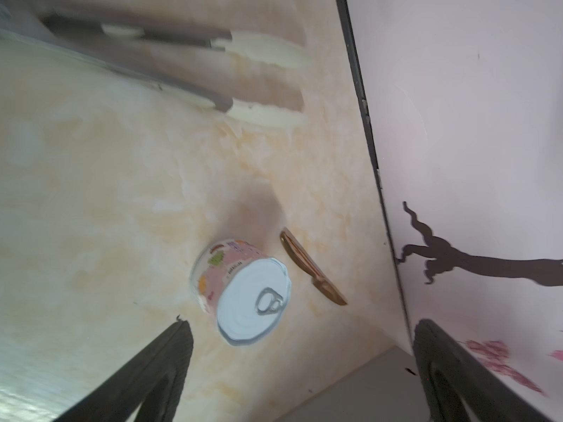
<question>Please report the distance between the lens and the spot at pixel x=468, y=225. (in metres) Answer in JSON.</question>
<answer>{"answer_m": 0.391}</answer>
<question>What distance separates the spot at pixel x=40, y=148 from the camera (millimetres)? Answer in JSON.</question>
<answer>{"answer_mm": 160}</answer>
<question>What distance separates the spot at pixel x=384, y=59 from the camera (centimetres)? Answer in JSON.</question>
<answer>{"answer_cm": 31.4}</answer>
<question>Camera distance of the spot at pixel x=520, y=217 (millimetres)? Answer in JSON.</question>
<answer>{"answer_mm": 322}</answer>
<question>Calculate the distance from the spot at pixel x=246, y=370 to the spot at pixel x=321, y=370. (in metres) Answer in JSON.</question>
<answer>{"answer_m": 0.176}</answer>
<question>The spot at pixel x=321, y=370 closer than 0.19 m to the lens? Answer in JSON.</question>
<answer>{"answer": false}</answer>
